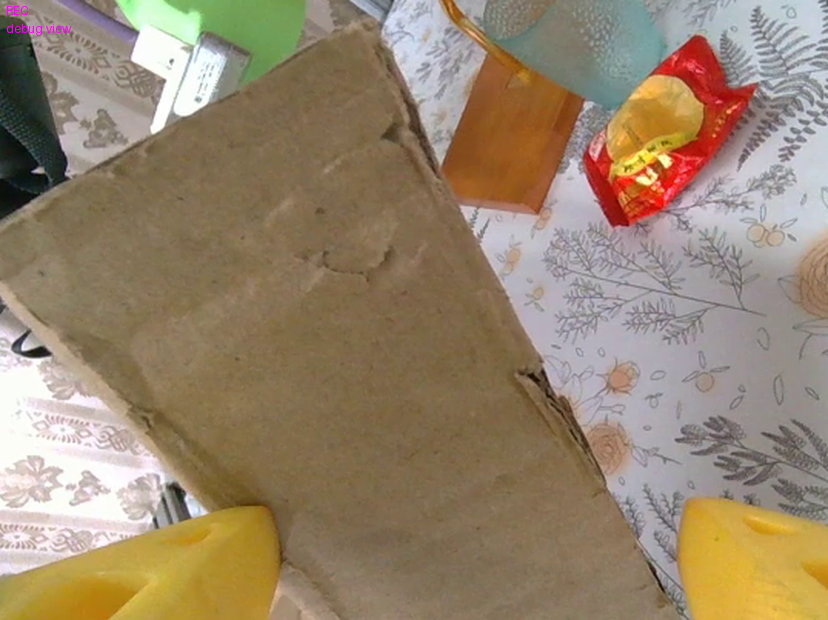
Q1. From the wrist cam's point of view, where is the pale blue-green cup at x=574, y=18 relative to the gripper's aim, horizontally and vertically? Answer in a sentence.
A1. The move is 5.8 centimeters right and 7.3 centimeters up.

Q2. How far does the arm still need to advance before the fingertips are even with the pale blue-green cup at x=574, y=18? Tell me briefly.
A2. Roughly 28.4 centimeters ahead of the tips.

